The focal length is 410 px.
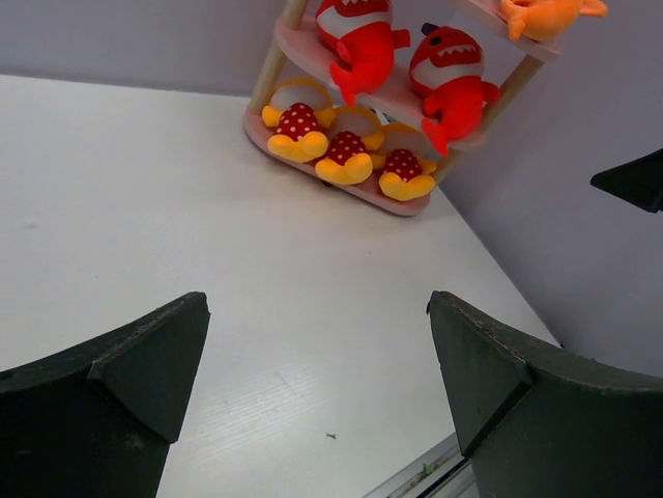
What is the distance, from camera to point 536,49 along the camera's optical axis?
1.732 ft

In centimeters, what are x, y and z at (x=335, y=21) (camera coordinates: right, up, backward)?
(0.1, 33.9, -58.5)

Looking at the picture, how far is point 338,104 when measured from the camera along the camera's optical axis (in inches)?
28.76

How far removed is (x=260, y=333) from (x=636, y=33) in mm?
749

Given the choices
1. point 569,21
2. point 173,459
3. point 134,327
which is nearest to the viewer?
point 134,327

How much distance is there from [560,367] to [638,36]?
2.668 ft

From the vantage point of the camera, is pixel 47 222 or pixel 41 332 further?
pixel 47 222

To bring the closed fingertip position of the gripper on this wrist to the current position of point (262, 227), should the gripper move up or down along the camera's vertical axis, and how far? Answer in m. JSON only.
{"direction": "up", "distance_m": 0.057}

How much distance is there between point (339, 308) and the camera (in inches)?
22.97

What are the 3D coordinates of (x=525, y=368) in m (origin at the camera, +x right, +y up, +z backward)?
(0.037, -0.022, -0.078)

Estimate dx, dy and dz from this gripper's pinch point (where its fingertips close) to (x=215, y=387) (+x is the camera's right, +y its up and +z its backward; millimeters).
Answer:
(-124, -129, -292)

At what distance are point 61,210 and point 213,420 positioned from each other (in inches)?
12.22

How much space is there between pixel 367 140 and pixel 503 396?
0.668 m

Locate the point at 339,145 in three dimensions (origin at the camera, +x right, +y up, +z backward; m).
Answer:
(0.008, 0.186, -0.691)

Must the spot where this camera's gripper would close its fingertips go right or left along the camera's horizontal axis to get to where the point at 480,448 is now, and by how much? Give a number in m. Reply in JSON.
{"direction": "right", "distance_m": 0.043}

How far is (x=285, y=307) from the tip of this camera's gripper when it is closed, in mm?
403

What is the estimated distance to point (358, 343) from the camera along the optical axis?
1.846 feet

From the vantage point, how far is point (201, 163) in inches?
24.93

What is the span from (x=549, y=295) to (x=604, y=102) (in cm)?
36.9

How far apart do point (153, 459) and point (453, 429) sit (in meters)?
0.522

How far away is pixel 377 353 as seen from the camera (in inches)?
22.31

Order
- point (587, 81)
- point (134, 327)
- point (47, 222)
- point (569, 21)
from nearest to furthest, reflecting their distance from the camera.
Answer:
point (134, 327)
point (47, 222)
point (569, 21)
point (587, 81)

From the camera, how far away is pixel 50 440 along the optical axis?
6.8 cm

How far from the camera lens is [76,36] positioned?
1.894ft

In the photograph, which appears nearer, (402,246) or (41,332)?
(41,332)

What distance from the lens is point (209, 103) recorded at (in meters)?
0.734

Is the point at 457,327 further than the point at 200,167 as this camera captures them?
No
